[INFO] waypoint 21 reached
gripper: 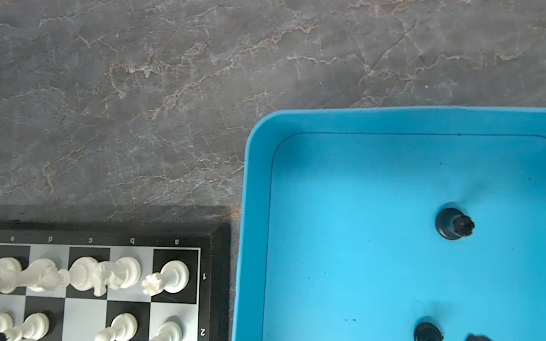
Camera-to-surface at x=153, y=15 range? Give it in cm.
25.9 cm.
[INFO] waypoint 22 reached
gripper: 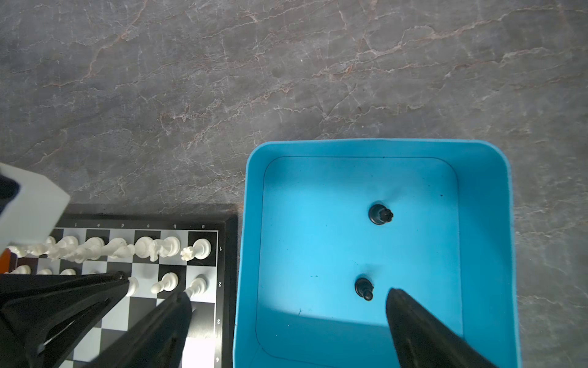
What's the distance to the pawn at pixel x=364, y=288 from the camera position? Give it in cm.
17.8 cm.
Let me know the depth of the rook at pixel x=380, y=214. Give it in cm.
17.4 cm.
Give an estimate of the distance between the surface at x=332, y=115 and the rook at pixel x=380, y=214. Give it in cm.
10.3 cm.
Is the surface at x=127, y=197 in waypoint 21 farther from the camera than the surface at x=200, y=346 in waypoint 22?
Yep.
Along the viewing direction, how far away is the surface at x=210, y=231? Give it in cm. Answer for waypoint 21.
21.2 cm.
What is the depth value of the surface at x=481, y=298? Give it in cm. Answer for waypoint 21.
17.8 cm.
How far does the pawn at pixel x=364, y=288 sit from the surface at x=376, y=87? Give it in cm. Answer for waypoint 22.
18.1 cm.
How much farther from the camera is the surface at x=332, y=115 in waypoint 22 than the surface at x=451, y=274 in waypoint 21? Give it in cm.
3.1 cm.
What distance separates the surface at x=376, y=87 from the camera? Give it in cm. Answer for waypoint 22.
21.0 cm.
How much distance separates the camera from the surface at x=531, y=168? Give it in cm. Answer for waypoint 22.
18.0 cm.
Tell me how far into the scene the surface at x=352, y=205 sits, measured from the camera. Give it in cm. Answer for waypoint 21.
20.3 cm.
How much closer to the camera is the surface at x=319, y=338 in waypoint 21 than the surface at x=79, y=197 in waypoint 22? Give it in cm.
5.6 cm.
